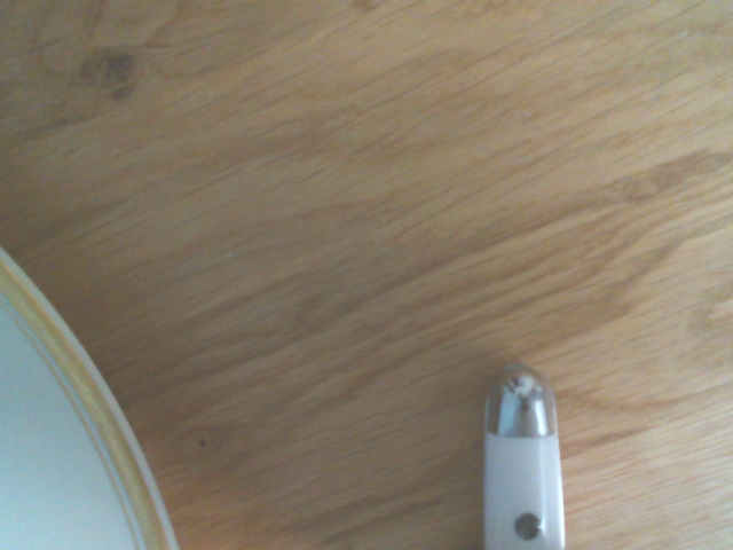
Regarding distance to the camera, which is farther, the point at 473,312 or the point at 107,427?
the point at 473,312

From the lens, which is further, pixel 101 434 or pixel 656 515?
pixel 656 515

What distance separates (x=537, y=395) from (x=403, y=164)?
0.172ft

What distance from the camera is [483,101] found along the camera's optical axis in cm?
14.0

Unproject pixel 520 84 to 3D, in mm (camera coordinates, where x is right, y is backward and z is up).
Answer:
(31, -140, 37)

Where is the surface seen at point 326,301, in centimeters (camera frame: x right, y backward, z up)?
(-0.8, -14.1, -0.7)

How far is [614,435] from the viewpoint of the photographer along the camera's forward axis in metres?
0.140

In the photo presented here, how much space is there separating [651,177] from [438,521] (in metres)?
0.081

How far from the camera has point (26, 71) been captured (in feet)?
0.466

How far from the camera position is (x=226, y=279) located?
0.142m

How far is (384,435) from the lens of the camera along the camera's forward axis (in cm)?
14.1

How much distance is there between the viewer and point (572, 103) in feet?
0.459

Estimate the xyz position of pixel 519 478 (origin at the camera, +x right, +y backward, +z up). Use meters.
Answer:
(0.028, -0.129, -0.039)

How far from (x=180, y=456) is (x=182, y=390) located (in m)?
0.013

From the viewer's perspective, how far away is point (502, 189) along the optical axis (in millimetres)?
140

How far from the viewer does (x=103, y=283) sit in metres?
0.142

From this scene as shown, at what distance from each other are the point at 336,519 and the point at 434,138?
0.080 metres

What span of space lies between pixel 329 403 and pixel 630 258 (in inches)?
2.65

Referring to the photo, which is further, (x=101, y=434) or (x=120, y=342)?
(x=120, y=342)

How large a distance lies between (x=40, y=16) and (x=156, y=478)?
0.097 meters

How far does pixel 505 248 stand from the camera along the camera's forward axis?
0.461ft
